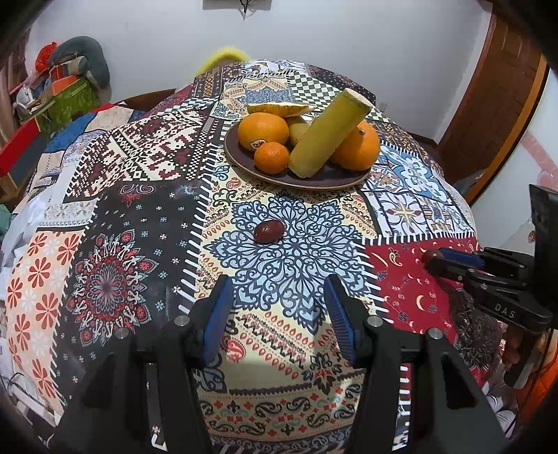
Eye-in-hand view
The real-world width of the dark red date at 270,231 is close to 2.5 cm.
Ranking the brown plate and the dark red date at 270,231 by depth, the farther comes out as the brown plate.
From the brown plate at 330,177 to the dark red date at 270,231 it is 11.4 cm.
